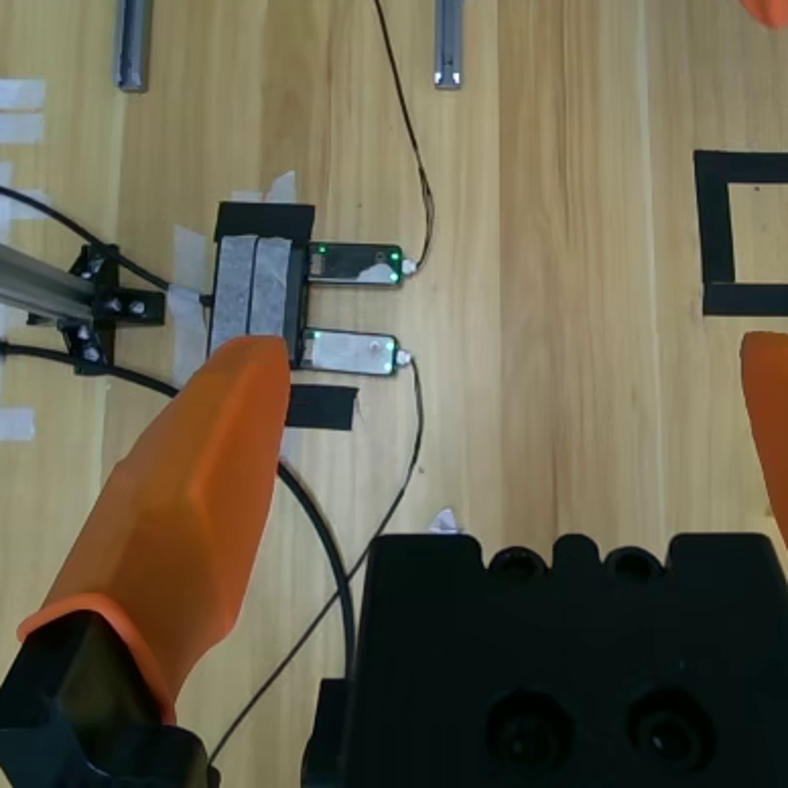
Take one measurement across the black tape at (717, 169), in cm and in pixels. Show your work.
True span ≈ 10.0 cm
Edges: (782, 153), (782, 315)
Apparent span = 315 - 153 = 162 px
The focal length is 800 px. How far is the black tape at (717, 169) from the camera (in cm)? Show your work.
Distance = focal length × true span / apparent span = 800 × 10.0 / 162 = 49.4 cm
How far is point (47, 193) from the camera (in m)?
0.464
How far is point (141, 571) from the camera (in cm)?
9.4
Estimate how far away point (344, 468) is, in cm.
44.8
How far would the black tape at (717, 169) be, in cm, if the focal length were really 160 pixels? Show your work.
Distance = focal length × true span / apparent span = 160 × 10.0 / 162 = 9.9 cm
